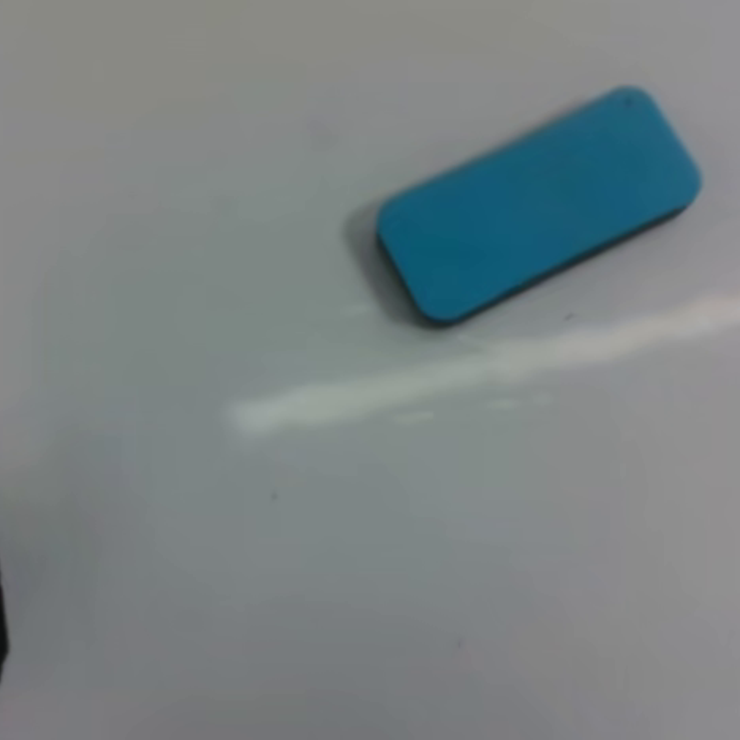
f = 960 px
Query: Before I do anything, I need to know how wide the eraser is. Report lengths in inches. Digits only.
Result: 2.0
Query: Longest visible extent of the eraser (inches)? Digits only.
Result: 4.5
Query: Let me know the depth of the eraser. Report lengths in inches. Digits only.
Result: 13.5
